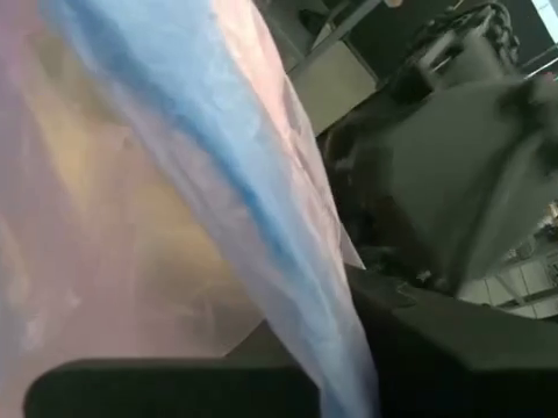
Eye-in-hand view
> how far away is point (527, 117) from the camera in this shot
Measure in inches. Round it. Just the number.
5
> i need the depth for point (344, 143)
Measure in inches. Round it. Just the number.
8
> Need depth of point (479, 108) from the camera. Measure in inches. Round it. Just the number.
5
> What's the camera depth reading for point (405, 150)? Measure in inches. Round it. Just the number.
5
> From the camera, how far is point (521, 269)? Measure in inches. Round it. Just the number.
136
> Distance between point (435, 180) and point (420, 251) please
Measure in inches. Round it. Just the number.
1
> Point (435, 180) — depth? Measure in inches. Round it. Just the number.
5
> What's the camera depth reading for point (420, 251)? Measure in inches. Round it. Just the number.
5
